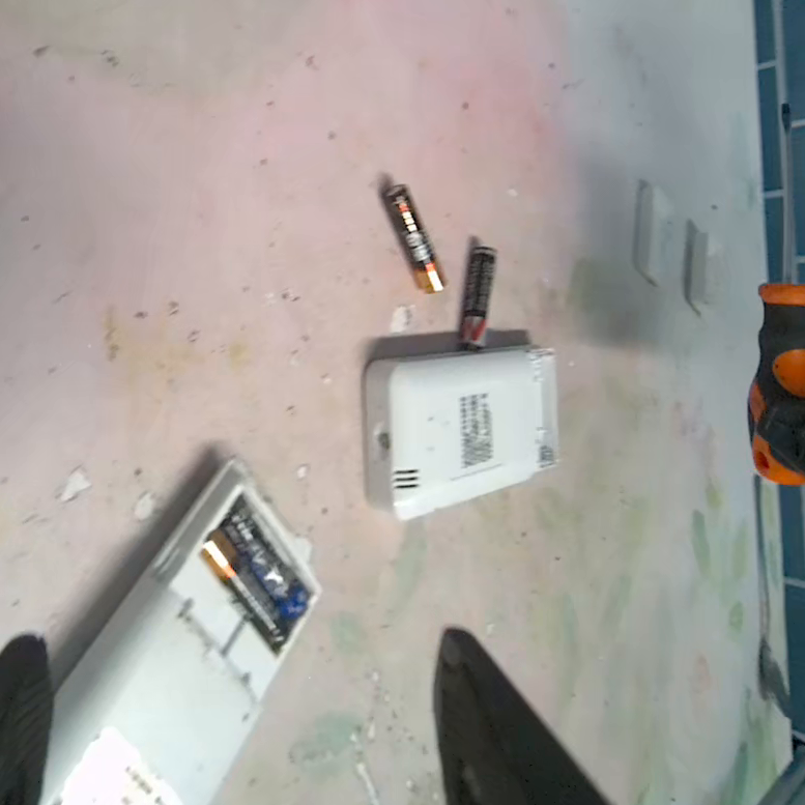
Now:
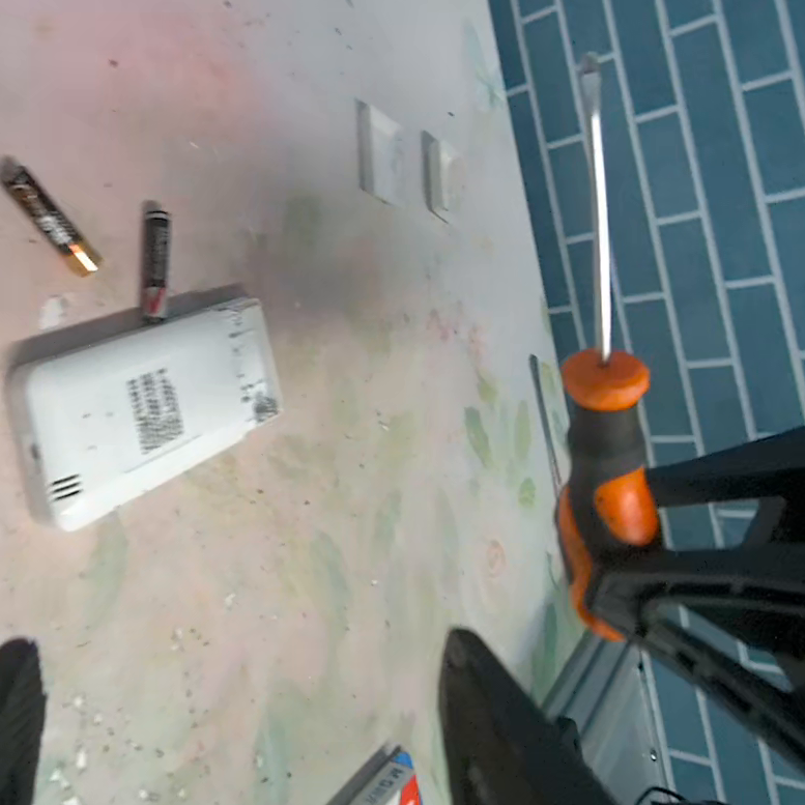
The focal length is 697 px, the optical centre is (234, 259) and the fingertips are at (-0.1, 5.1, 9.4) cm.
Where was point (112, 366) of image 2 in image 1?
[452, 380]
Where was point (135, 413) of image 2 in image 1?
[462, 428]
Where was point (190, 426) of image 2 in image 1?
[497, 453]
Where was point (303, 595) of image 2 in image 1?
[544, 647]
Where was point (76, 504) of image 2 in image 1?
[411, 496]
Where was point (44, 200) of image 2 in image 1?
[414, 218]
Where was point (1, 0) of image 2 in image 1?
[399, 36]
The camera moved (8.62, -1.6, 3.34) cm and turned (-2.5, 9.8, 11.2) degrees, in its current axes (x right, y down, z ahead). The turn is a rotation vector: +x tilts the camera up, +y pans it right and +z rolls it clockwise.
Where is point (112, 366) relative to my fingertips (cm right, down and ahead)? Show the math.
Match in image 1: (452, 380)
Lens distortion: small
With the camera's turn undone = (452, 380) rotated by (2.5, -9.8, -11.2) degrees = (342, 314)
Shift in x = 342 − 112 = 230 px
Pixels from centre = 342 − 234 = 108 px
Depth = (focal length × move right − pixels from centre × move ahead) ÷ shift = (697 × 8.62 − 108 × 3.34) ÷ 230 = (6008.14 − 360.72) ÷ 230 = 5647.42 ÷ 230 = 24.6 cm
Right of the camera ≈ -4.3 cm
Down from the camera ≈ 3.5 cm
From the fingertips = (right, down, depth) − fingertips = (-4.3, 3.5, 24.6) − (-0.1, 5.1, 9.4) = (-4.2, -1.6, 15.2) cm
If I closed now, would that point be between the fingertips? no
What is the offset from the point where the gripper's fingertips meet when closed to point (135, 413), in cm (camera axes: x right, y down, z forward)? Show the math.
Match in image 1: (462, 428)
Lens distortion: small
With the camera's turn undone = (462, 428) rotated by (2.5, -9.8, -11.2) degrees = (359, 356)
Shift in x = 359 − 135 = 224 px
Pixels from centre = 359 − 234 = 125 px
Depth = (focal length × move right − pixels from centre × move ahead) ÷ shift = (697 × 8.62 − 125 × 3.34) ÷ 224 = (6008.14 − 417.5) ÷ 224 = 5590.64 ÷ 224 = 25.0 cm
Right of the camera ≈ -3.5 cm
Down from the camera ≈ 5.1 cm
From the fingertips = (right, down, depth) − fingertips = (-3.5, 5.1, 25.0) − (-0.1, 5.1, 9.4) = (-3.4, 0.0, 15.6) cm
If I closed now, would that point be between the fingertips? no
